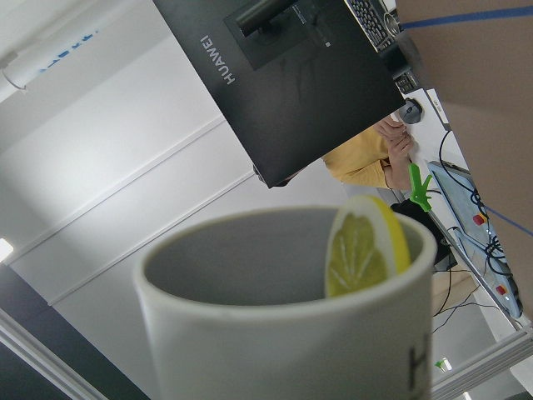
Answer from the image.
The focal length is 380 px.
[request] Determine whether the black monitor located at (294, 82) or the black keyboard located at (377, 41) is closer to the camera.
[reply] The nearer one is the black monitor.
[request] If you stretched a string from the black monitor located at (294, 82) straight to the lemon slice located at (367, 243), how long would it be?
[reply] About 66.1 cm.
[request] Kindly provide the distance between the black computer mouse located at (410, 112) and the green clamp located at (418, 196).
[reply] Approximately 31.5 cm.
